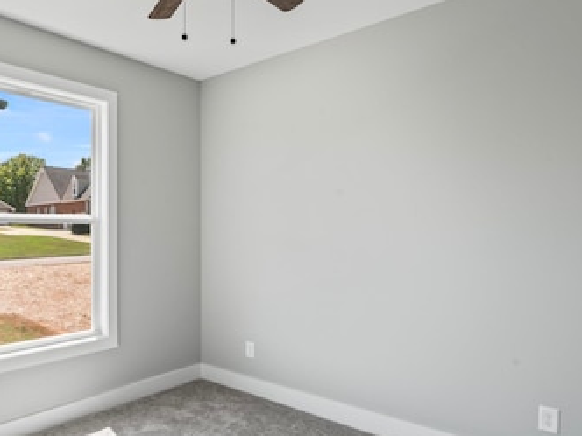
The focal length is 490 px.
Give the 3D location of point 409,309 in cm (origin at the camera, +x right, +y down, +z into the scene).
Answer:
(68, 55, 309)

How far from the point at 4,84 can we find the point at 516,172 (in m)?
3.00

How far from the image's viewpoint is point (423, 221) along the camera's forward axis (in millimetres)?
3050

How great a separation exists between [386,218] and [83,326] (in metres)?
2.21

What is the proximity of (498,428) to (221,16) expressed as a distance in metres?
2.77

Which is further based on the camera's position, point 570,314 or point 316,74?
point 316,74

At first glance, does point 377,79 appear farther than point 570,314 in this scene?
Yes

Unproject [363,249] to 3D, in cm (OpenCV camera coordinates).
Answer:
(44, 21, 328)

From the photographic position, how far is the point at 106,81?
3398 millimetres

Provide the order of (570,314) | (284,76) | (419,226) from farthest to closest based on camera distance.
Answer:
(284,76) → (419,226) → (570,314)

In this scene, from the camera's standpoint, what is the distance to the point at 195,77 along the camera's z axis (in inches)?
160

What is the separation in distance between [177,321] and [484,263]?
2312 millimetres

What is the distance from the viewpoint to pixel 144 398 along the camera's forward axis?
356 centimetres

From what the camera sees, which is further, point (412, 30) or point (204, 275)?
point (204, 275)

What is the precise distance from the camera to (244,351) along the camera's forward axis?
3.84m

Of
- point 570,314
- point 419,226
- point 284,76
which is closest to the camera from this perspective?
point 570,314

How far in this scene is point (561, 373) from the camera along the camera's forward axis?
103 inches

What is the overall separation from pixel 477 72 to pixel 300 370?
2202 millimetres

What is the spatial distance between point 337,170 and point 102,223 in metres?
1.71

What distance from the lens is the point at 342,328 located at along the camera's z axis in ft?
11.0

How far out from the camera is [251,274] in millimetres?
3820

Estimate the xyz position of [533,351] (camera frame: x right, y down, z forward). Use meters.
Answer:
(1.20, 0.68, 2.69)

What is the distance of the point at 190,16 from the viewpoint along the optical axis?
9.53 feet
